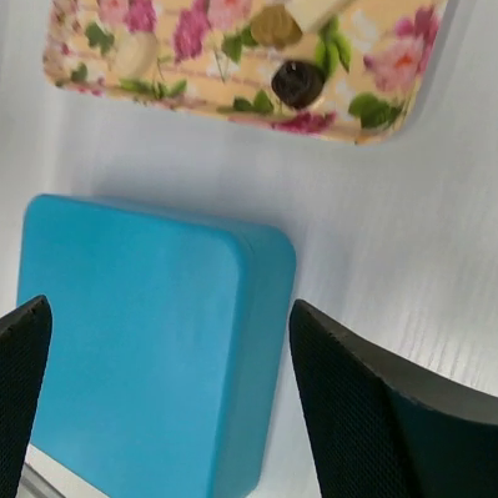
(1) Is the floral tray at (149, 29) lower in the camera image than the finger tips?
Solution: no
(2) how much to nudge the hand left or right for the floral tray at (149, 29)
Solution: 0.8 inches to the left
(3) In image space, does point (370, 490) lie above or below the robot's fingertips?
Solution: below
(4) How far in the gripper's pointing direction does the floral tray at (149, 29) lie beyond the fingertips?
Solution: 10.4 inches
